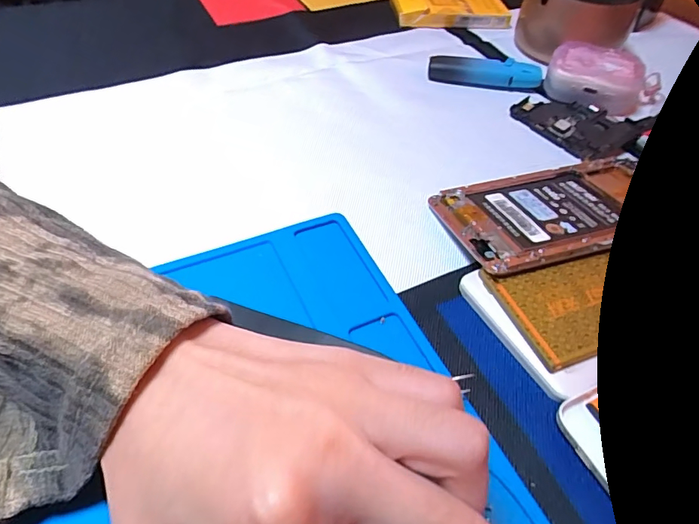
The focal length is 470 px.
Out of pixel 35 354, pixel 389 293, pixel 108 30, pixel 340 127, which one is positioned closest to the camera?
pixel 35 354

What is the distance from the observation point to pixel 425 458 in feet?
0.394

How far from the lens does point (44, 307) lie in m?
0.153

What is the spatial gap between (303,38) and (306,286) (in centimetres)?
25.3

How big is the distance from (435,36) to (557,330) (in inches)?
12.15

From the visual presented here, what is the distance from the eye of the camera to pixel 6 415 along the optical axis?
17.2 cm

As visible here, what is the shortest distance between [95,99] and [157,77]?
0.046m

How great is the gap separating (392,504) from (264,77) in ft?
1.034

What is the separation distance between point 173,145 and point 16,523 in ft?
0.947

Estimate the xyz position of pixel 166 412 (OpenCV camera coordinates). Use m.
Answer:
(-0.053, 0.043, 0.134)

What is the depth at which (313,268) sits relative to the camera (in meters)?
0.232

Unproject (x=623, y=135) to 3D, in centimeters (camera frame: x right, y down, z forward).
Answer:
(17.9, -8.3, 30.7)

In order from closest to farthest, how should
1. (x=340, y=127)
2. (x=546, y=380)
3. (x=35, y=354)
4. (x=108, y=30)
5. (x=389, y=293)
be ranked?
(x=35, y=354) < (x=546, y=380) < (x=389, y=293) < (x=340, y=127) < (x=108, y=30)

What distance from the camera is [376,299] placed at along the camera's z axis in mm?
220

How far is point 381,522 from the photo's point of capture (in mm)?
115

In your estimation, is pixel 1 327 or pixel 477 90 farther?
pixel 477 90

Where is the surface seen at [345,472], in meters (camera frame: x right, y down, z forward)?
(-0.001, 0.051, 0.114)

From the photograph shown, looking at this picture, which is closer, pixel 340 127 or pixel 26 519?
pixel 26 519

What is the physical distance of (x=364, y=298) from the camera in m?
0.221

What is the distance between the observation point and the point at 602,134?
312 millimetres

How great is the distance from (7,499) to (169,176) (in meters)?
0.293

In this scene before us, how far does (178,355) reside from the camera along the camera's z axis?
14.6 centimetres

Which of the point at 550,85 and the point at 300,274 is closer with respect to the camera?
the point at 300,274
